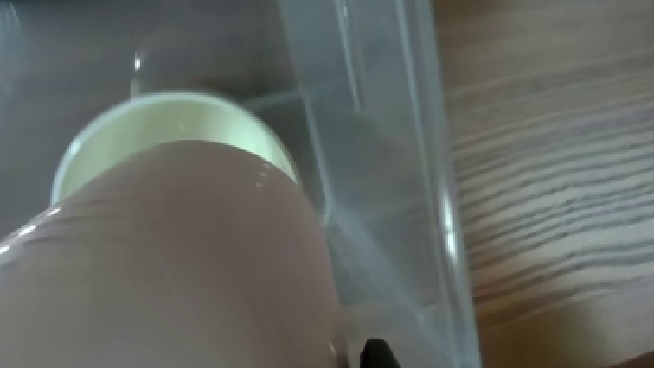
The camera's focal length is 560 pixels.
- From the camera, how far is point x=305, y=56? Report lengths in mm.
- 258 mm
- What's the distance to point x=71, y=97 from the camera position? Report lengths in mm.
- 245 mm
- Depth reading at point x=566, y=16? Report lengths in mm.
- 275 mm
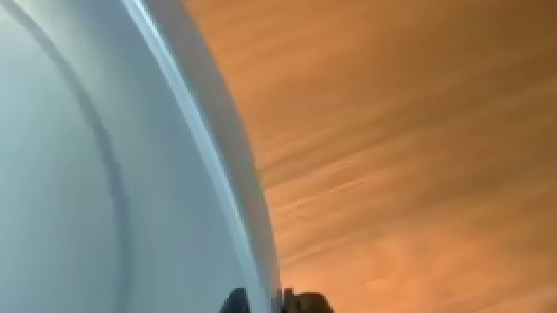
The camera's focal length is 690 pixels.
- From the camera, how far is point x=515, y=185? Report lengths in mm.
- 368 mm
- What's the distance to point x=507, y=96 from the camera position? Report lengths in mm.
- 372 mm
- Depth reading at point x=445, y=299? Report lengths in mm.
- 372 mm
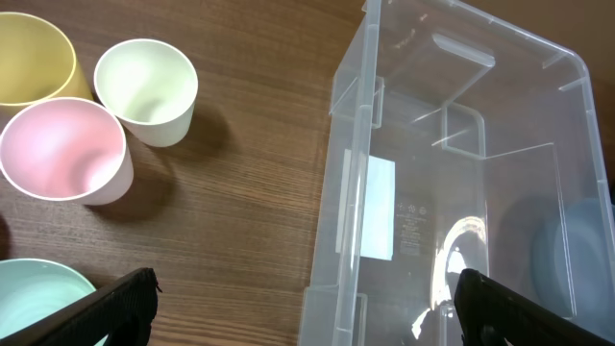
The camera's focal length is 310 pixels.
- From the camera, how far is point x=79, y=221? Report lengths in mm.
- 280 mm
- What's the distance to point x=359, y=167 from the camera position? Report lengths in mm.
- 229 mm
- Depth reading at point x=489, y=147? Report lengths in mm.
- 440 mm
